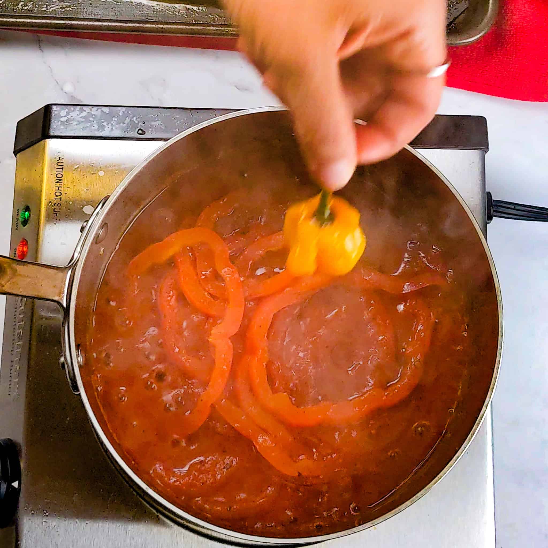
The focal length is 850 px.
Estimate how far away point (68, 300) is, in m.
0.427
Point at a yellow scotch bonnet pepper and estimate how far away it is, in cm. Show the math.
Position in the image: (323, 238)
Opposite edges: (285, 244), (362, 232)
Span in the image = √((362 − 285)² + (244 − 232)²) = 78 px
Real span ≈ 4.0 cm
Distance = focal length × real span ÷ span in the image = 850 × 4.0 ÷ 78 = 43.6 cm
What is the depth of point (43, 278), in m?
0.429
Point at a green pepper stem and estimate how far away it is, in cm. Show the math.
Position in the image: (324, 209)
Opposite edges: (323, 225), (325, 190)
Span in the image = √((325 − 323)² + (225 − 190)²) = 35 px
Real span ≈ 1.8 cm
Distance = focal length × real span ÷ span in the image = 850 × 1.8 ÷ 35 = 43.7 cm
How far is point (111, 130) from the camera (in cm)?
52.5
